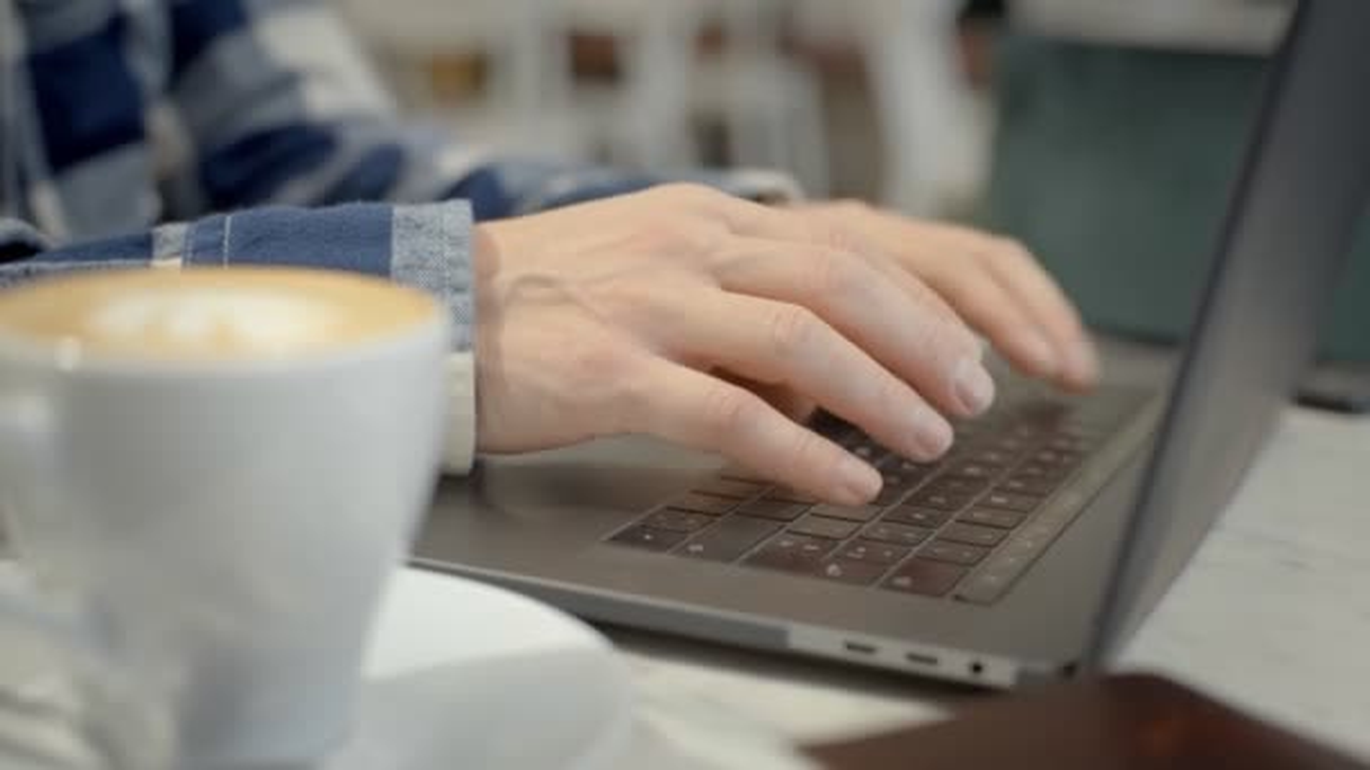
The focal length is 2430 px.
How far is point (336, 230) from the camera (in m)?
0.767
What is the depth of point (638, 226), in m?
0.829
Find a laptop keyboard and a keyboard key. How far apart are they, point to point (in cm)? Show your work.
Laptop keyboard: pixel (913, 507), depth ~ 75.1 cm
Keyboard key: pixel (728, 539), depth ~ 71.2 cm
Difference across the image ~ 5.8 cm
Depth difference = 75.1 - 71.2 = 3.9 cm
Total distance = sqrt(difference across the image**2 + depth difference**2) = sqrt(5.8**2 + 3.9**2) = 7.0 cm
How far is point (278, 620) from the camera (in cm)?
56.3
